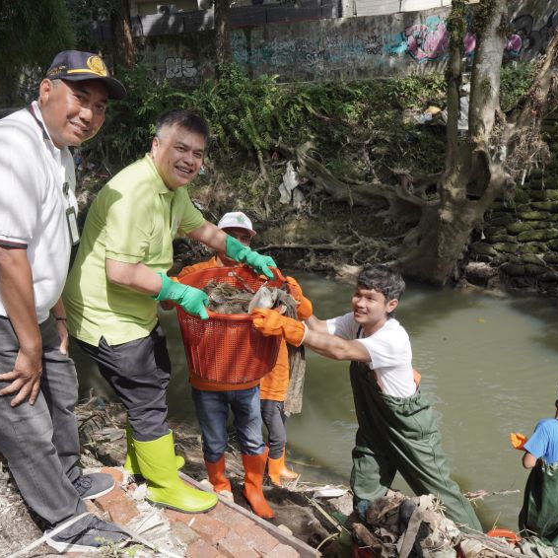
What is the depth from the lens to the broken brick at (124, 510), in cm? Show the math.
Opposite edges: (105, 508), (137, 508)
Real size across the line of sight ≈ 16.0 cm
Size in the image = 137 - 105 = 32 px
Focal length ≈ 580 px
Distance = focal length * real size / size in the image = 580 * 16.0 / 32 = 290.0 cm
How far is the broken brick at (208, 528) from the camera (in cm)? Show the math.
Opposite edges: (192, 517), (226, 534)
Real size across the line of sight ≈ 19.5 cm
Size in the image = sqrt((226 - 192)^2 + (534 - 517)^2) = 38 px
Distance = focal length * real size / size in the image = 580 * 19.5 / 38 = 297.6 cm
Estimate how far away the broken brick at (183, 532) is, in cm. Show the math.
Opposite edges: (170, 523), (194, 542)
Real size across the line of sight ≈ 15.0 cm
Size in the image = sqrt((194 - 170)^2 + (542 - 523)^2) = 31 px
Distance = focal length * real size / size in the image = 580 * 15.0 / 31 = 280.6 cm
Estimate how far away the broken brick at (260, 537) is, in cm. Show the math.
Opposite edges: (235, 524), (273, 551)
Real size across the line of sight ≈ 23.4 cm
Size in the image = sqrt((273 - 235)^2 + (551 - 524)^2) = 47 px
Distance = focal length * real size / size in the image = 580 * 23.4 / 47 = 288.8 cm
